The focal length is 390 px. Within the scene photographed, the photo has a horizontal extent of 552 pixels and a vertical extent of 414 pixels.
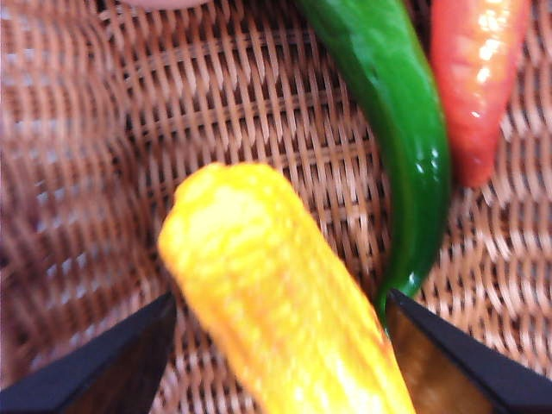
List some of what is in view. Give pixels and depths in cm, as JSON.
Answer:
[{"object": "cob", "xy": [276, 328], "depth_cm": 10.8}, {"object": "green pepper", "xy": [397, 147], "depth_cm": 13.3}, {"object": "corn", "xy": [280, 297], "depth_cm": 10.7}]

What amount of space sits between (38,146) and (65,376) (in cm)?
7.1

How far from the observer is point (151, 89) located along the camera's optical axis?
0.153m

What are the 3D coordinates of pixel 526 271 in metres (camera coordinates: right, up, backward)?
(0.091, -0.024, -0.146)

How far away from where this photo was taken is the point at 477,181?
14.3 cm

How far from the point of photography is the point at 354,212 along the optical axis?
0.155 m

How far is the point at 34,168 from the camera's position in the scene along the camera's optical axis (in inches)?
4.47

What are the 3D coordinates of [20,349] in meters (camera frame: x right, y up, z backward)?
(-0.070, -0.038, -0.105)

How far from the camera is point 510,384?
7.2 centimetres

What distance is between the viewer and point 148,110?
153mm

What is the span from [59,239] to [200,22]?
9.4 centimetres

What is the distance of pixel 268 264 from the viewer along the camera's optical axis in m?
0.105

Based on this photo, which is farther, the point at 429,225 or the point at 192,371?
the point at 192,371

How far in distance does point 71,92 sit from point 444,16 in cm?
12.3

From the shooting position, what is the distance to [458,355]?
82 millimetres

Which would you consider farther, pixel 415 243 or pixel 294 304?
pixel 415 243

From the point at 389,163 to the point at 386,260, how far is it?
0.041m

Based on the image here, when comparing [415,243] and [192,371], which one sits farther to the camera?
[192,371]
